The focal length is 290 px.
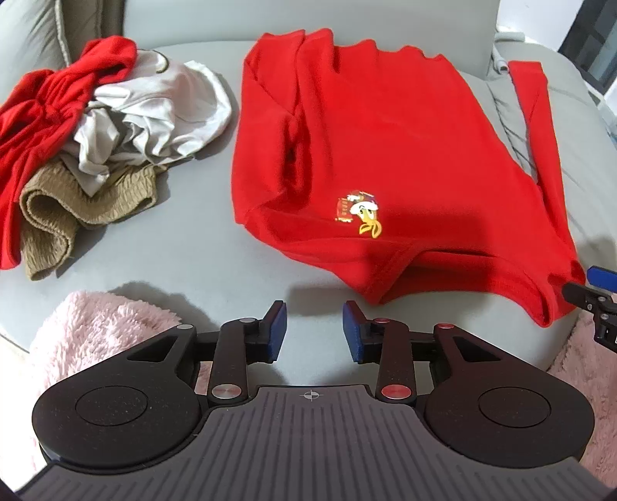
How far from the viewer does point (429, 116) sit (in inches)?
14.20

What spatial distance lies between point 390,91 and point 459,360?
1.361ft

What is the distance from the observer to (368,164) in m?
0.292

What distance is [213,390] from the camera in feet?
0.198

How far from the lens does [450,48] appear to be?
0.468m

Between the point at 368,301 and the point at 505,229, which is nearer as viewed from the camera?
the point at 368,301

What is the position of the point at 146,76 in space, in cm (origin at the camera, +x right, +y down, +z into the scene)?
(-18.6, -18.2, 23.7)

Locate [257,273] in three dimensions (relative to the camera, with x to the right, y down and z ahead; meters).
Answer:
(-0.043, 0.023, 0.213)

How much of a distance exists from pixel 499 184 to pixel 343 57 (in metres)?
0.331

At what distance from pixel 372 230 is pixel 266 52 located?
38.5 cm

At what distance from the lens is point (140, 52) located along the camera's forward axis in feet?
0.833

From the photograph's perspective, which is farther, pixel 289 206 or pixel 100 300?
pixel 289 206

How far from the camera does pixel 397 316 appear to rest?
200mm

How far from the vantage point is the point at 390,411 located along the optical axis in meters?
0.054

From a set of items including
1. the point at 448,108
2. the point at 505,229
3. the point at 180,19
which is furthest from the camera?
the point at 180,19

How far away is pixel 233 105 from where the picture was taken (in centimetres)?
34.4

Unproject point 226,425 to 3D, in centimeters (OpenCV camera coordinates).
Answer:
(-1.9, 3.8, 4.9)

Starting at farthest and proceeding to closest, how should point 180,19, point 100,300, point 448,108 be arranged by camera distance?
point 180,19
point 448,108
point 100,300

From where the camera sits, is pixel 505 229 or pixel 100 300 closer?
pixel 100 300

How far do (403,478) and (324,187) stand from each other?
24.3 cm

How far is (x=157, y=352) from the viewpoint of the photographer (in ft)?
0.256

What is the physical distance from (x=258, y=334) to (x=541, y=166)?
44.8cm

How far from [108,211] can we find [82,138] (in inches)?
2.94
